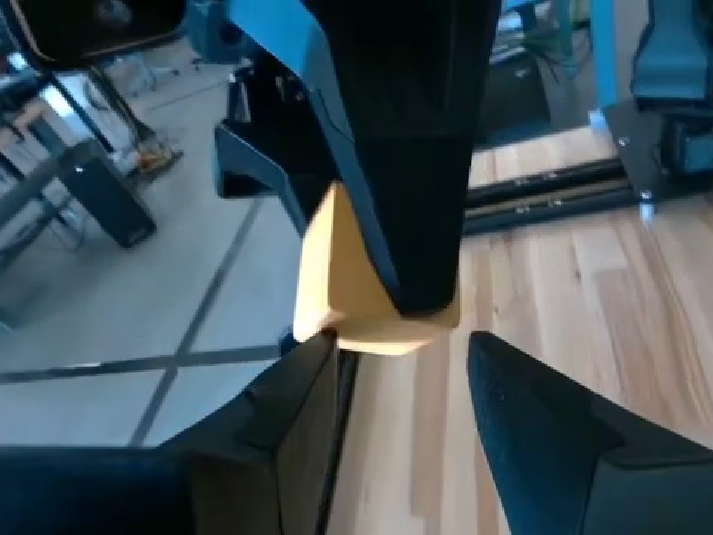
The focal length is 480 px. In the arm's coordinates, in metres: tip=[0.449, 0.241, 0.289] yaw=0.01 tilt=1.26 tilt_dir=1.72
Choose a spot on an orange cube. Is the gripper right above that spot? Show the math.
Orange cube: at (351, 290)
Spot straight below the gripper: (411, 355)
Error right in the image: about -0.004 m
Error up in the image: about -0.001 m
Image right, in the arm's axes = (cos(yaw), sin(yaw)) = (cos(0.01), sin(0.01)) = (1.000, 0.010)
Image up, in the arm's axes = (-sin(yaw), cos(yaw)) = (-0.010, 1.000)
Move = error right * image right + error up * image up = -0.004 * (1.000, 0.010) + (-0.001) * (-0.010, 1.000) = (-0.004, -0.001) m
Goal = tip + move = (0.449, 0.241) + (-0.004, -0.001) = (0.445, 0.240) m
Length of the move = sqrt((-0.004)^2 + (-0.001)^2) = 0.004 m
Lined up (within 0.02 m)? 0.004 < 0.02, so yes
